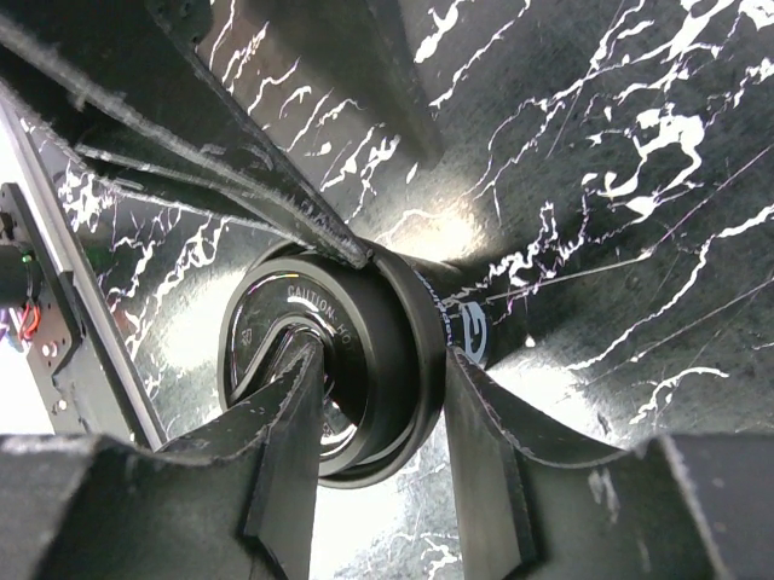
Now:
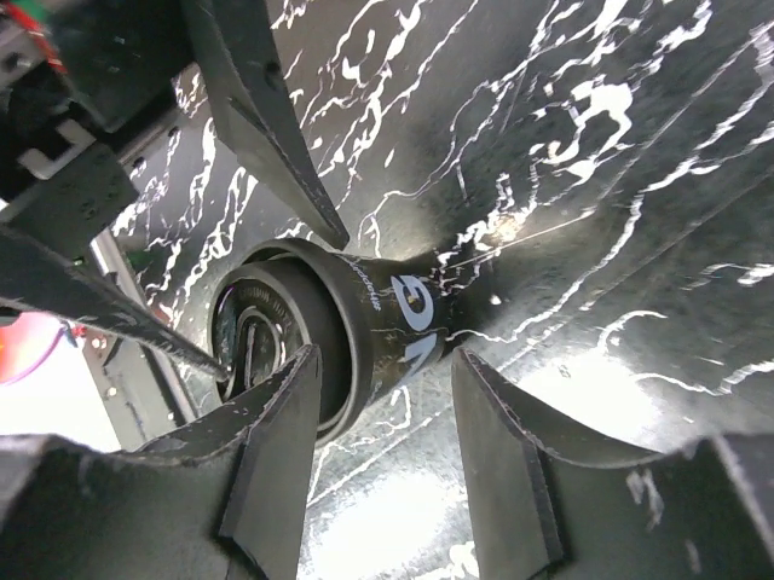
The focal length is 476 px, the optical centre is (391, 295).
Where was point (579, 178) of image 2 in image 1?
[639, 215]
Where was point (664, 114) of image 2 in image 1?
[742, 153]
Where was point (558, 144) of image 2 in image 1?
[614, 175]
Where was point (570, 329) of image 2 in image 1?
[615, 380]
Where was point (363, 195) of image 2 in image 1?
[378, 211]
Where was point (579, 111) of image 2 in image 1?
[642, 142]
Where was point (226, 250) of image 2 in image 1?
[208, 259]
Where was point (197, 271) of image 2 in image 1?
[172, 279]
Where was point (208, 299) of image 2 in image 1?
[185, 310]
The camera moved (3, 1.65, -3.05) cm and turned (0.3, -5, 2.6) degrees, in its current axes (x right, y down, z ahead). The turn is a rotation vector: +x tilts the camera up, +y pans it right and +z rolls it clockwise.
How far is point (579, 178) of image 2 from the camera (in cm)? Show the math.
Same point in image 1: (639, 215)
Lens distortion: small
Without the rotation = (639, 215) rotated by (-0.3, 5, -2.6) degrees = (690, 201)
Parallax in x = 690 - 579 = 111 px
Pixels from centre = 690 - 391 = 299 px
Depth = (focal length · move right - pixels from centre · move ahead) / parallax = (476 · 3 - 299 · (-3.05)) / 111 = (1428 - (-911.95)) / 111 = 2339.95 / 111 = 21.1 cm
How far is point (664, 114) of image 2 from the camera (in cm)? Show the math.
Same point in image 1: (742, 153)
Lens distortion: small
Without the rotation = (742, 153) rotated by (-0.3, 5, -2.6) degrees = (803, 128)
Parallax in x = 803 - 664 = 139 px
Pixels from centre = 803 - 391 = 412 px
Depth = (focal length · move right - pixels from centre · move ahead) / parallax = (476 · 3 - 412 · (-3.05)) / 139 = (1428 - (-1256.6)) / 139 = 2684.6 / 139 = 19.3 cm
